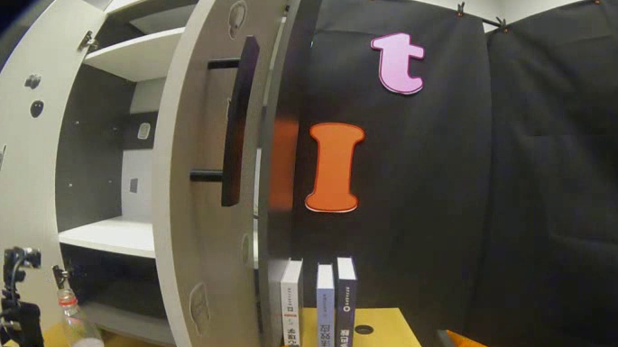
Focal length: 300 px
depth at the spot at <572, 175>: 0.60 m
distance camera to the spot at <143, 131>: 0.75 m
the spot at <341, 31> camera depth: 0.94 m
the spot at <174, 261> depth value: 0.17 m
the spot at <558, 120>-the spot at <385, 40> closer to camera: The spot at <558, 120>
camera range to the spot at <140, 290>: 0.64 m
